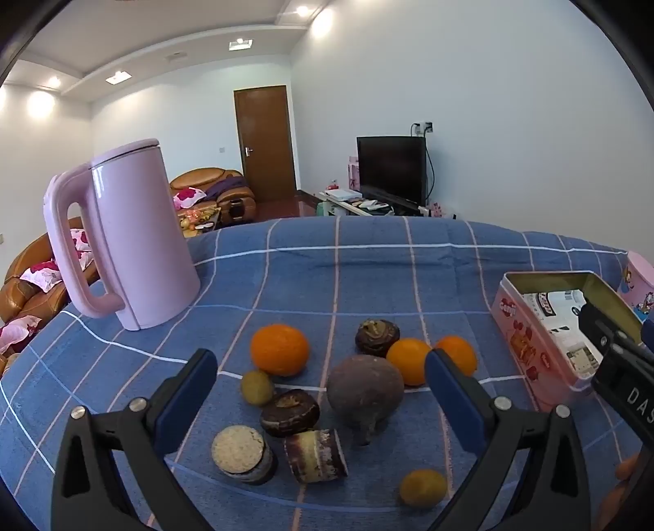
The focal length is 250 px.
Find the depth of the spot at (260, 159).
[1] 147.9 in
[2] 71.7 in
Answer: [1]
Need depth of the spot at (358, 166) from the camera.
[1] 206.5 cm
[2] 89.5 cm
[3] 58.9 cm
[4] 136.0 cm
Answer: [1]
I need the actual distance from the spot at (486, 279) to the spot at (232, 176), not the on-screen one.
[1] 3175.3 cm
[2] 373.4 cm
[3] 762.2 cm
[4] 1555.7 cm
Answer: [2]
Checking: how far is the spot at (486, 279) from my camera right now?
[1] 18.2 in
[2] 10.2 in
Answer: [2]
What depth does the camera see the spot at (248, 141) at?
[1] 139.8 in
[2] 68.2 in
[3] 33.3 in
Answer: [1]
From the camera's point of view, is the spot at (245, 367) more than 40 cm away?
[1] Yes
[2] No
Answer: [2]
